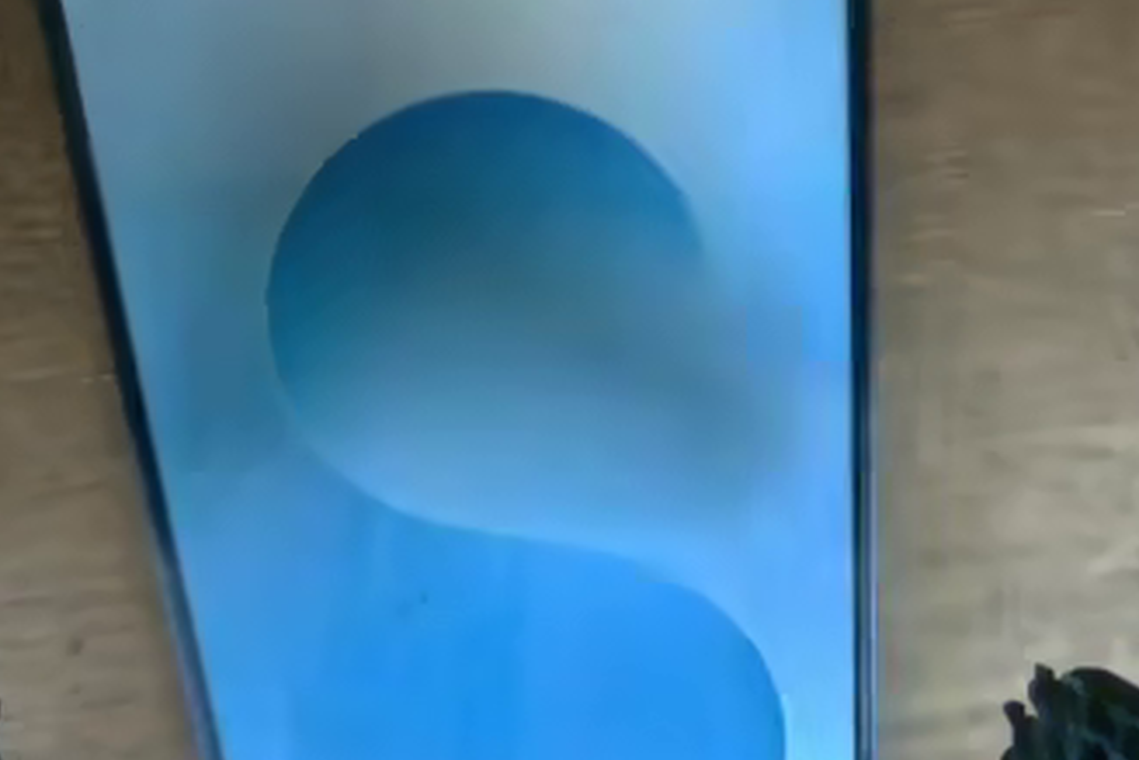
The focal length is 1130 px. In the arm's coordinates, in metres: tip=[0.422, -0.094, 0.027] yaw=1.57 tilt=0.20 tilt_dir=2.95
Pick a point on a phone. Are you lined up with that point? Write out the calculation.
Phone: pixel (470, 321)
Spot straight below the gripper: (507, 557)
Offset right in the picture: about -0.004 m
Offset up in the picture: about 0.027 m
Picture right, in the arm's axes = (cos(yaw), sin(yaw)) = (cos(1.57), sin(1.57)) = (0.001, 1.000)
Picture up, in the arm's axes = (-sin(yaw), cos(yaw)) = (-1.000, 0.001)
Move = offset right * picture right + offset up * picture up = -0.004 * (0.001, 1.000) + 0.027 * (-1.000, 0.001) = (-0.027, -0.004) m
New position = tip + move = (0.422, -0.094) + (-0.027, -0.004) = (0.395, -0.098) m
Distance to move = sqrt((-0.027)^2 + (-0.004)^2) = 0.027 m
Lined up (within 0.02 m)? 0.027 >= 0.02, so no
